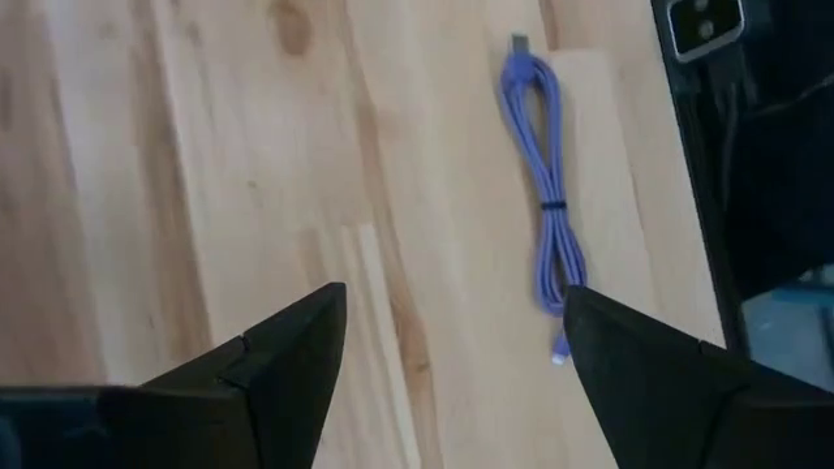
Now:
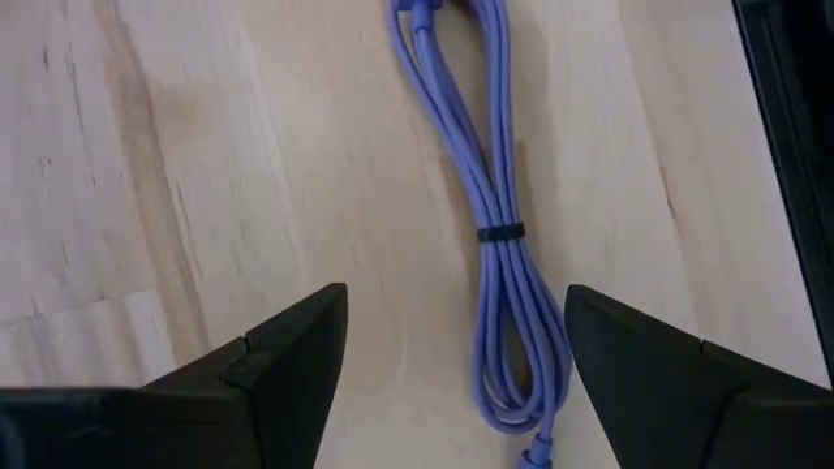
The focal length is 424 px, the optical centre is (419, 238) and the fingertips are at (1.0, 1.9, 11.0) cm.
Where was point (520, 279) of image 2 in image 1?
[564, 234]
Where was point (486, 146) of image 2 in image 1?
[546, 157]
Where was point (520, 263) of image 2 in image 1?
[564, 224]
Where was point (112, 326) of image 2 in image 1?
[349, 241]
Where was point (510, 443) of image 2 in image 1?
[551, 326]
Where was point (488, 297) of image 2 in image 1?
[546, 243]
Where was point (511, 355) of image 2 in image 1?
[556, 275]
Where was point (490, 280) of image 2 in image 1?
[548, 233]
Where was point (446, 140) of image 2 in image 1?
[526, 152]
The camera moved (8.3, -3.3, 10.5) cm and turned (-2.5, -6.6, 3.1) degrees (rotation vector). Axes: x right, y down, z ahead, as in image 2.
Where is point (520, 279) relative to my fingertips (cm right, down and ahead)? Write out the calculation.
Same point in image 1: (564, 234)
Lens distortion: small
Without the rotation = (564, 234) rotated by (2.5, 6.6, -3.1) degrees = (620, 205)
Shift in x = 620 − 520 = 100 px
Pixels from centre = 620 − 419 = 201 px
Depth = (focal length × move right − pixels from centre × move ahead) / shift = (424 × 8.3 − 201 × 10.5) / 100 = (3519.2 − 2110.5) / 100 = 1408.7 / 100 = 14.1 cm
Right of the camera = (x − centre x) × depth / focal length = (520 − 419) × 14.1 / 424 = 3.4 cm
Down from the camera = (y − centre y) × depth / focal length = (279 − 238) × 14.1 / 424 = 1.4 cm
From the fingertips = (right, down, depth) − fingertips = (3.4, 1.4, 14.1) − (1.0, 1.9, 11.0) = (2.4, -0.5, 3.1) cm
Between the fingers? no
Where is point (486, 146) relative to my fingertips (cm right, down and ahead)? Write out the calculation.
Same point in image 1: (546, 157)
Lens distortion: small
Without the rotation = (546, 157) rotated by (2.5, 6.6, -3.1) degrees = (598, 125)
Shift in x = 598 − 486 = 112 px
Pixels from centre = 598 − 419 = 179 px
Depth = (focal length × move right − pixels from centre × move ahead) / shift = (424 × 8.3 − 179 × 10.5) / 112 = (3519.2 − 1879.5) / 112 = 1639.7 / 112 = 14.6 cm
Right of the camera = (x − centre x) × depth / focal length = (486 − 419) × 14.6 / 424 = 2.3 cm
Down from the camera = (y − centre y) × depth / focal length = (146 − 238) × 14.6 / 424 = -3.2 cm
From the fingertips = (right, down, depth) − fingertips = (2.3, -3.2, 14.6) − (1.0, 1.9, 11.0) = (1.3, -5.1, 3.6) cm
Between the fingers? no
